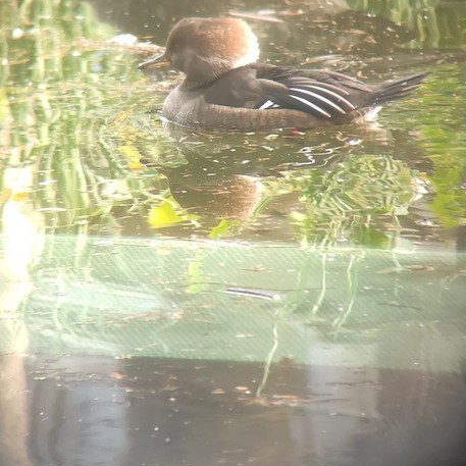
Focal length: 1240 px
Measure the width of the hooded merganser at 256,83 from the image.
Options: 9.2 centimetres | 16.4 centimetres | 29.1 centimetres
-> 16.4 centimetres
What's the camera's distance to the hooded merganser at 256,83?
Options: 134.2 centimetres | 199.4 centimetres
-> 199.4 centimetres
